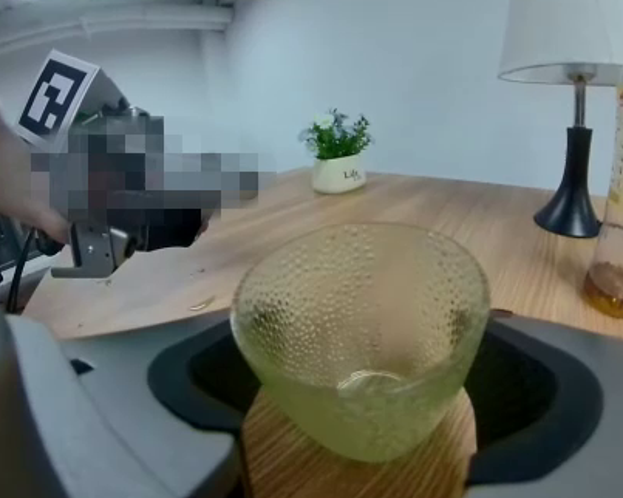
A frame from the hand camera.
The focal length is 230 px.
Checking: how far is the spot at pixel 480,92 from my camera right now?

59.1 centimeters

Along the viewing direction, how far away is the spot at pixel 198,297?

23.9 centimeters

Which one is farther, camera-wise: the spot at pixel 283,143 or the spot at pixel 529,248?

the spot at pixel 283,143

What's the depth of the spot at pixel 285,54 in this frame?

133.7 centimeters

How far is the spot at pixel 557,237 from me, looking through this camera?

17.5 centimeters

